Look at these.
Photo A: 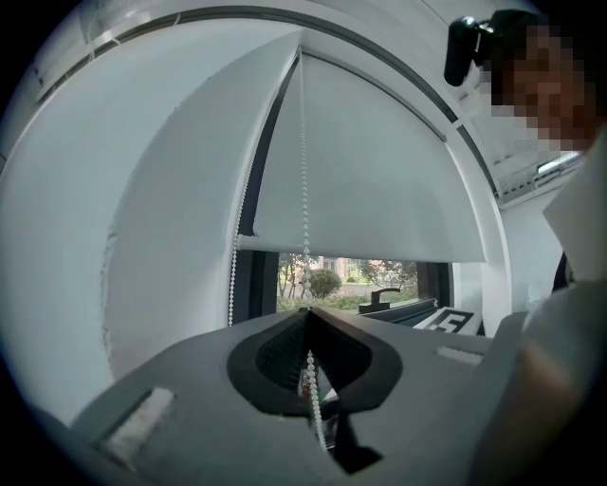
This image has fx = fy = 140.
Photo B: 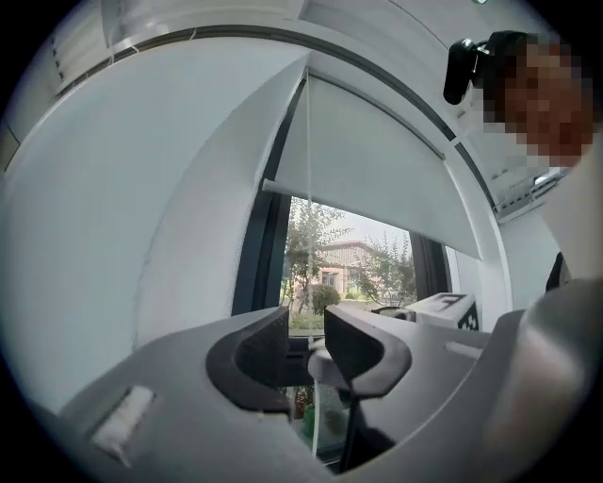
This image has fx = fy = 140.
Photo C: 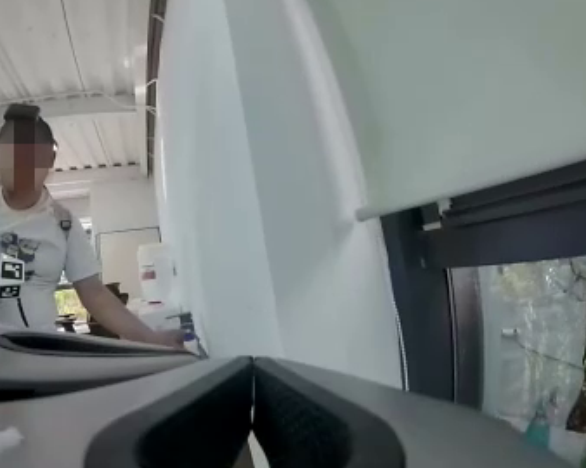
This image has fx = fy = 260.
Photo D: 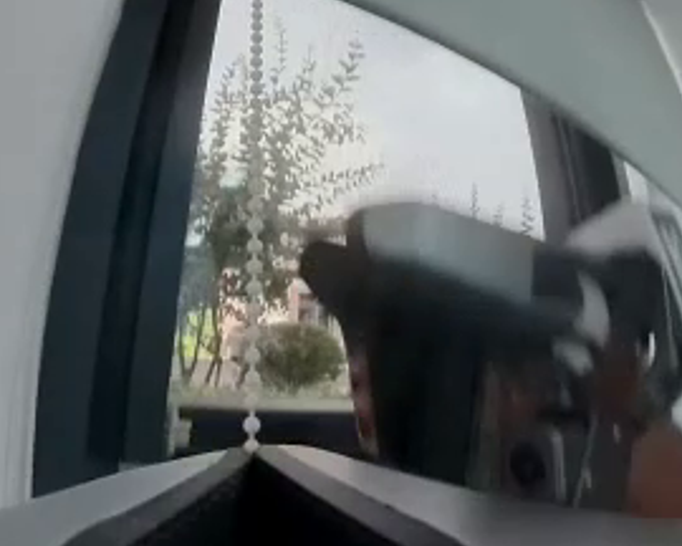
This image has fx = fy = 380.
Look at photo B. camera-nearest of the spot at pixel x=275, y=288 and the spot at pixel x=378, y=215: spot at pixel x=275, y=288
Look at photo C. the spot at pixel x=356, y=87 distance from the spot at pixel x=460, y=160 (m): 0.211
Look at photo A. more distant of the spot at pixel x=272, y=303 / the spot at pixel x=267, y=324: spot at pixel x=272, y=303
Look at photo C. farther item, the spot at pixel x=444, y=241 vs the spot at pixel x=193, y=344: spot at pixel x=193, y=344
